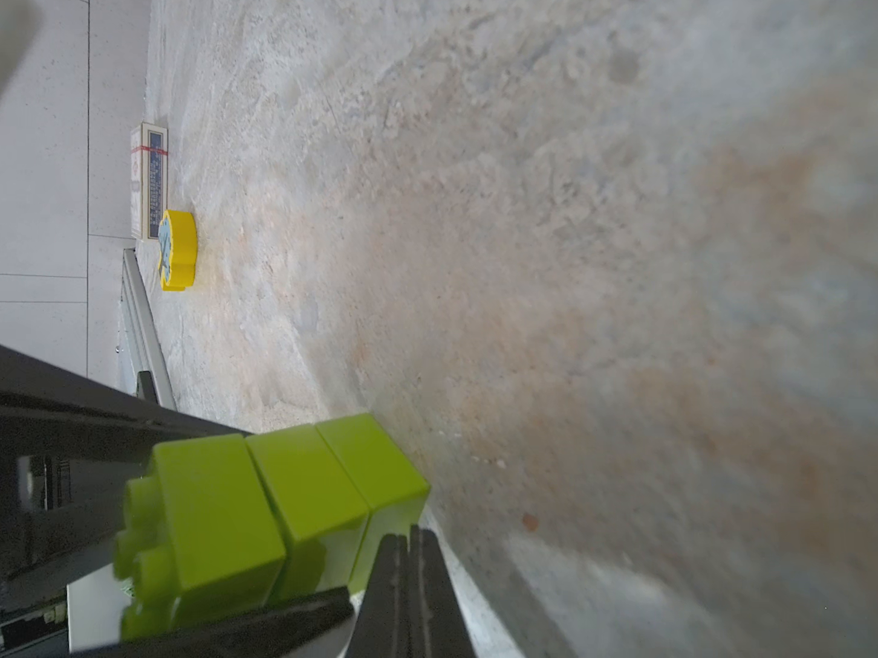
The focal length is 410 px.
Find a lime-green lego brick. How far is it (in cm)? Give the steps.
Pixel: (315, 500)
Endpoints: (277, 516), (365, 503)
Span in the image = √((365 - 277)² + (516 - 503)²) = 89 px
Actual span ≈ 2.0 cm
Depth = focal length · actual span / span in the image = 410 · 2.0 / 89 = 9.2 cm
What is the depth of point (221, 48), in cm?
23.4
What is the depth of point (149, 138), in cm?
34.3
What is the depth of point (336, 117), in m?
0.14
